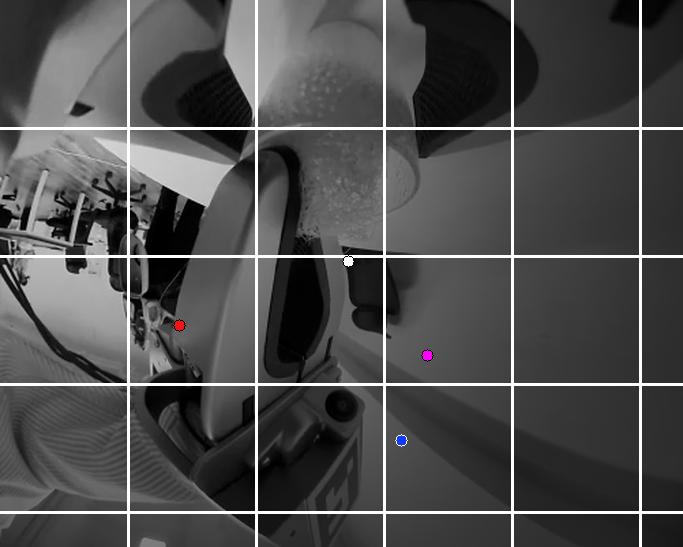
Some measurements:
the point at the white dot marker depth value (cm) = 134.2
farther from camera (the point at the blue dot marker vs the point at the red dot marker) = point at the blue dot marker
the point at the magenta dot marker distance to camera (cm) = 90.5
